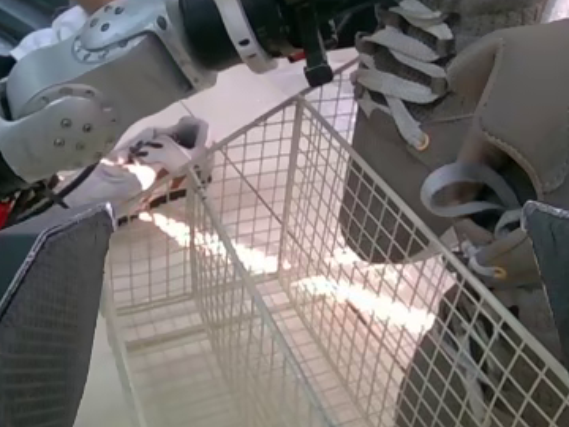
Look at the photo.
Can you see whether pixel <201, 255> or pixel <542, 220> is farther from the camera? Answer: It's pixel <201, 255>.
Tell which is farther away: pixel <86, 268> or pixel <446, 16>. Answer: Pixel <446, 16> is further.
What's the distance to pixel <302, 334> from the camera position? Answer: 18.5 inches or so.
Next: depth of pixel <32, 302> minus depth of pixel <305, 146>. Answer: I'd say -13.3 inches.
